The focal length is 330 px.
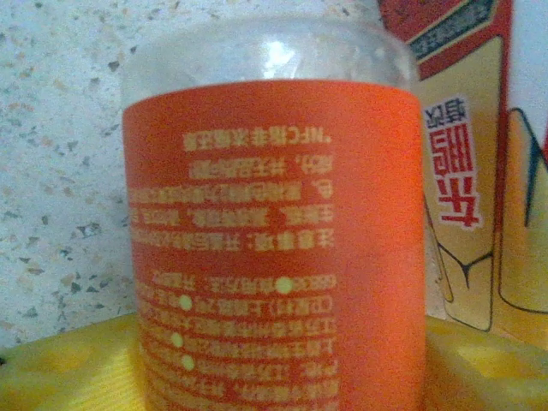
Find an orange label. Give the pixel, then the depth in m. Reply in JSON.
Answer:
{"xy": [275, 215], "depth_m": 0.050}

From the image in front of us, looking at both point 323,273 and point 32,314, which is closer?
point 323,273

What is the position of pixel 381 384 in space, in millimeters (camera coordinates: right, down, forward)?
(18, 30, 56)

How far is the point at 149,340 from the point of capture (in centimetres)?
6.2

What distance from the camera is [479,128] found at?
7.9 cm

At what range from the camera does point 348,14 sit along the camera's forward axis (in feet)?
0.37

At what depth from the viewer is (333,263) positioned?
51 mm

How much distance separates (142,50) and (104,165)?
0.04 meters

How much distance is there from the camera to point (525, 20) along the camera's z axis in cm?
6.5

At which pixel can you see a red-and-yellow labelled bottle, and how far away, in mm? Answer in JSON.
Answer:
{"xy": [278, 231], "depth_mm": 50}

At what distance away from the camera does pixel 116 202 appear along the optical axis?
0.09 metres

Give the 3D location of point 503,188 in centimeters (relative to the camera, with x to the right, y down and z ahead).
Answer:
(5.3, -0.4, 7.7)

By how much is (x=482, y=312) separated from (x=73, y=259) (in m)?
0.11

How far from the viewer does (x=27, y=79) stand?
8.6cm

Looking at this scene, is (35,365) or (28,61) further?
(28,61)

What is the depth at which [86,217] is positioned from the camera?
9.0cm

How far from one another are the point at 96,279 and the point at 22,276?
17 millimetres

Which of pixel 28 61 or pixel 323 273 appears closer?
pixel 323 273

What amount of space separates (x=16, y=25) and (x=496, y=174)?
0.411ft
